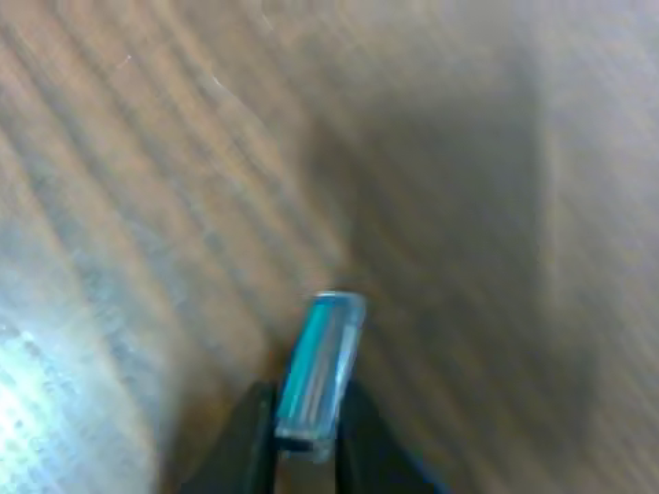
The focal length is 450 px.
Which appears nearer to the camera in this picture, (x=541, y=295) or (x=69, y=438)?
(x=69, y=438)

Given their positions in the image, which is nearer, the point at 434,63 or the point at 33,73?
the point at 33,73

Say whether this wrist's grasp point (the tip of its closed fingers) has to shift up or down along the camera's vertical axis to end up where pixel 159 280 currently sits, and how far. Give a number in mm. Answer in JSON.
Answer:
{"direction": "up", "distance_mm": 26}

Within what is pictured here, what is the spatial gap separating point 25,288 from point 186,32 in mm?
73

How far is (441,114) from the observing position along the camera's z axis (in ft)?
0.42

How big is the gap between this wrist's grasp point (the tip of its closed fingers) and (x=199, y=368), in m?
0.02

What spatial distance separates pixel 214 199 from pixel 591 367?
0.12 metres

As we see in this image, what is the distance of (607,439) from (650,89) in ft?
0.36

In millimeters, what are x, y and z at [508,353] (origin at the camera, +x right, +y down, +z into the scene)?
(49, 29, 125)

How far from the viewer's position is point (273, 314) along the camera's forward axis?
0.11 m

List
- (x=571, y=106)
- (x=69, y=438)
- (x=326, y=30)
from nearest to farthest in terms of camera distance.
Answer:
(x=69, y=438) < (x=326, y=30) < (x=571, y=106)

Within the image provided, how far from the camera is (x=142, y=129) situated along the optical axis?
10.4 cm

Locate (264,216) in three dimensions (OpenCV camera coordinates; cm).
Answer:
(-1.6, -0.8, 11.0)

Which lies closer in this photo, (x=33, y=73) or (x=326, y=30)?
(x=33, y=73)

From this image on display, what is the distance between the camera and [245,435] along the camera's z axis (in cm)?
7.0

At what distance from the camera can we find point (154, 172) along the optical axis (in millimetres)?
104

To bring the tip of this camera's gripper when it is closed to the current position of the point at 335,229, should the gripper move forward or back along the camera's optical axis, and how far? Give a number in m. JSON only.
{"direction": "forward", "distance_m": 0.020}

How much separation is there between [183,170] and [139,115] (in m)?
0.02

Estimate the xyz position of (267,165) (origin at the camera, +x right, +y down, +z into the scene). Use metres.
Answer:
(-0.016, -0.021, 0.112)

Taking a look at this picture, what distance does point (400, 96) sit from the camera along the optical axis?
0.411ft

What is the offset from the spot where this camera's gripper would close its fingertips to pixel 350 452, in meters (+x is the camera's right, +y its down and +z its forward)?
(0.012, -0.003, -0.027)

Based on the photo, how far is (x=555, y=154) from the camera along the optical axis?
13.8cm

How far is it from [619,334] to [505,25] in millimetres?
98

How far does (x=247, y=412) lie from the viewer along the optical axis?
7.9 cm

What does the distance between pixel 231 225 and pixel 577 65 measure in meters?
0.12

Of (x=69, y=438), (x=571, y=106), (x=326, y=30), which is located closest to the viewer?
(x=69, y=438)

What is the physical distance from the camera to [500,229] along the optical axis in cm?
12.9
